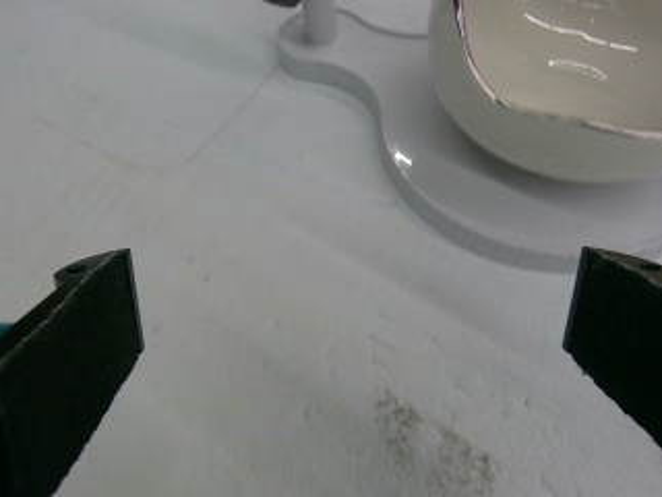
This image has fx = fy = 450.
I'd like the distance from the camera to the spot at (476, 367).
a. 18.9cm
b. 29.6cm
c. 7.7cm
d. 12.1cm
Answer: a
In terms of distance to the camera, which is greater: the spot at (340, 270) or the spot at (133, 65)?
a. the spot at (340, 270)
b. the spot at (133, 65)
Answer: b
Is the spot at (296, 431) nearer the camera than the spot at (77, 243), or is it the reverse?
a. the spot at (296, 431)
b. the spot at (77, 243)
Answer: a
